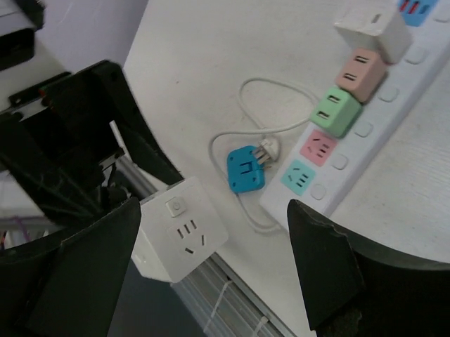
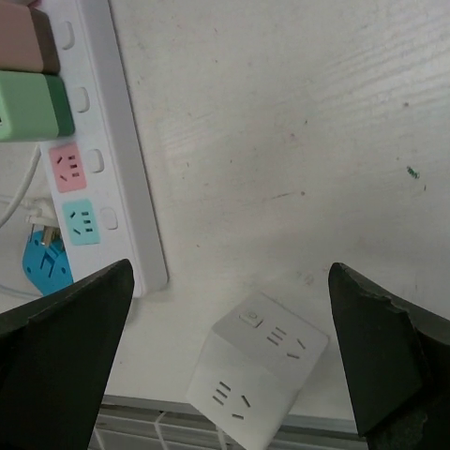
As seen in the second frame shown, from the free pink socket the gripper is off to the right.
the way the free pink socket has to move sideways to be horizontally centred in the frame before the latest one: left.
